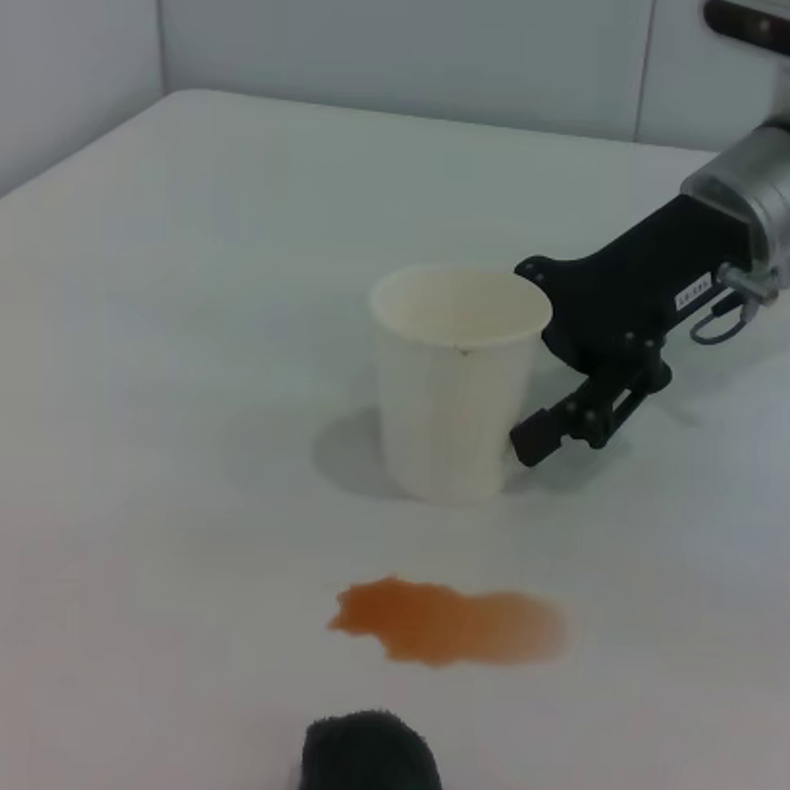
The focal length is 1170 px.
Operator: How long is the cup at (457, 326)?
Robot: It comes to about 9.8 cm.
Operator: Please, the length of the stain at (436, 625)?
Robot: Probably 7.9 cm.
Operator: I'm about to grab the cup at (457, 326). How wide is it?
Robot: Looks like 5.8 cm.
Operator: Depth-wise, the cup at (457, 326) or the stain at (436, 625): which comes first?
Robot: It looks like the stain is nearer.
